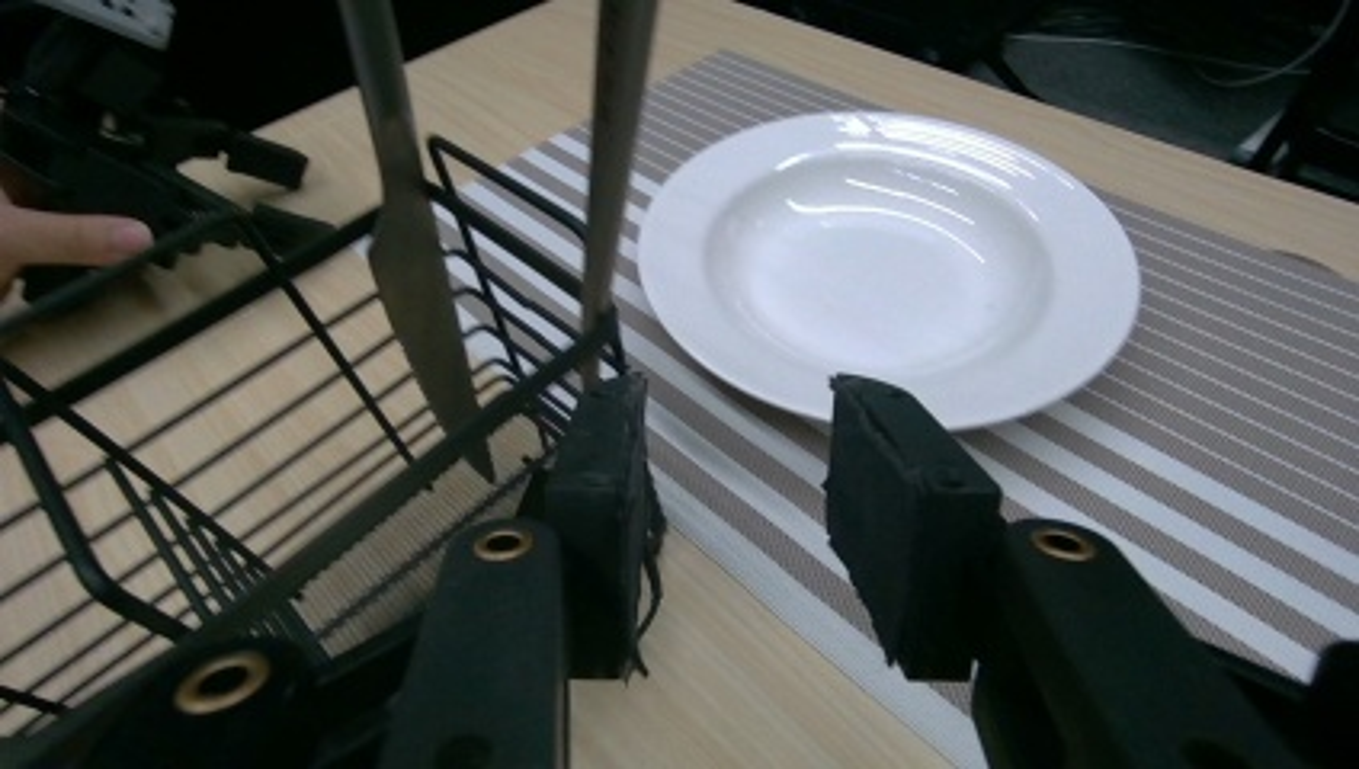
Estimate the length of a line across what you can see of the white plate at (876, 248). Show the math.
Actual size: about 20.6 cm
Opposite edges: (638, 250), (1140, 286)
Size in the image = sqrt((1140 - 638)^2 + (286 - 250)^2) = 503 px
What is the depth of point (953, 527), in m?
0.070
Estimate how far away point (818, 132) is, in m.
0.368
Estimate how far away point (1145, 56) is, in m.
1.677
